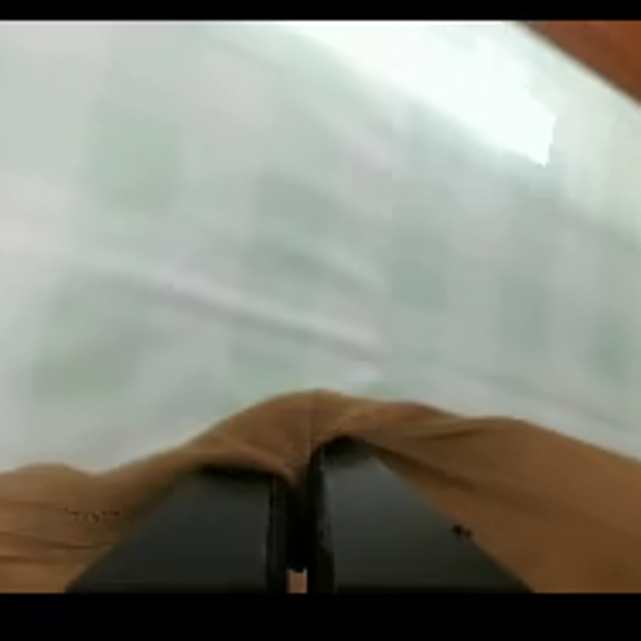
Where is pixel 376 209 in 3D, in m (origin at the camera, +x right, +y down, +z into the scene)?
(0.028, -0.055, 0.405)

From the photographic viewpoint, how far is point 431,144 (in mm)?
431

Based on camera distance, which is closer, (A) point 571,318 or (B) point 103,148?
(B) point 103,148

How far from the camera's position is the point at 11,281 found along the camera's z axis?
0.31 meters

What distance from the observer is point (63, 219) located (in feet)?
1.05

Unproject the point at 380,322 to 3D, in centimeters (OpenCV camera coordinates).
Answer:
(2.9, 0.1, 39.7)

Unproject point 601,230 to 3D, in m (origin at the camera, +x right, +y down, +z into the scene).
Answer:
(0.170, -0.055, 0.496)

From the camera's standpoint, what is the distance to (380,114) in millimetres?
416

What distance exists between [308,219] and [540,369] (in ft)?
0.53

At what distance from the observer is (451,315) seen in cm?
42.2

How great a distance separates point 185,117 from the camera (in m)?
0.36

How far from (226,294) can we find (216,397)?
0.147 ft

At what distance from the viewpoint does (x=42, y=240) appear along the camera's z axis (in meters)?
0.32

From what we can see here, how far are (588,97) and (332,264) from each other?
225 millimetres

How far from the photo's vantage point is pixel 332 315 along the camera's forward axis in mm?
382

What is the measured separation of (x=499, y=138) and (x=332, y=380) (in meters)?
0.18

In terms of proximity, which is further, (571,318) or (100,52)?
(571,318)

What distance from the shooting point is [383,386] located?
394 mm

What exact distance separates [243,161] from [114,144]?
61 mm

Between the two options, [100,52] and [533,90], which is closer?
[100,52]

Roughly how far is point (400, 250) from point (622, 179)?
18.8 cm
